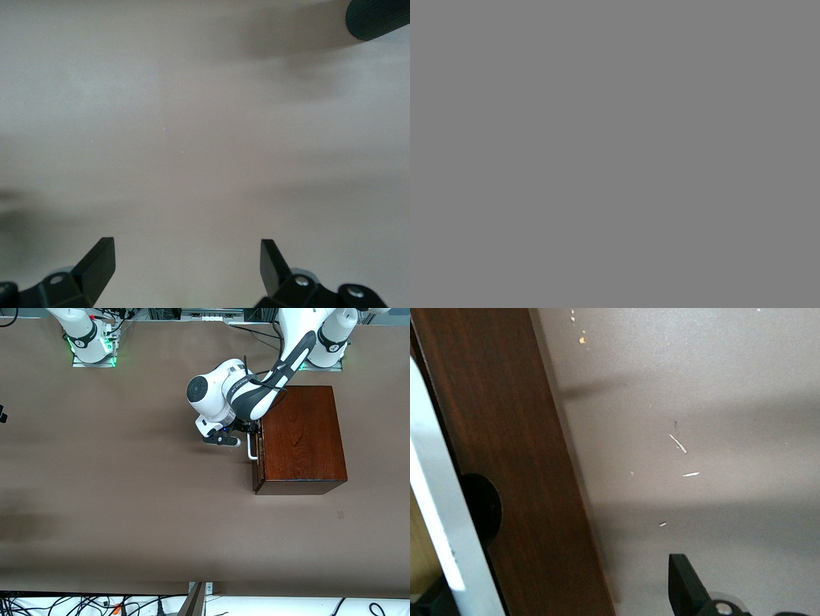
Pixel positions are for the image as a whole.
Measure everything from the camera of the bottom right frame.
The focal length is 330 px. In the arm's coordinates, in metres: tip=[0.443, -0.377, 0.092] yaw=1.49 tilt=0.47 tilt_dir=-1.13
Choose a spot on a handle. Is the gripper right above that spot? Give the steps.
Handle: pixel (421, 468)
Going straight down, the gripper lands at: (632, 481)
Gap right in the image: about -0.026 m
Gap up in the image: about 0.068 m
Image right, in the arm's axes = (cos(yaw), sin(yaw)) = (cos(1.49), sin(1.49)) = (0.081, 0.997)
Image up, in the arm's axes = (-sin(yaw), cos(yaw)) = (-0.997, 0.081)
Move = gap right * image right + gap up * image up = -0.026 * (0.081, 0.997) + 0.068 * (-0.997, 0.081) = (-0.070, -0.020) m
Target = tip + move = (0.443, -0.377) + (-0.070, -0.020) = (0.373, -0.397) m
Distance to move = sqrt((-0.070)^2 + (-0.020)^2) = 0.073 m
Lined up (within 0.02 m)? 0.073 >= 0.02, so no
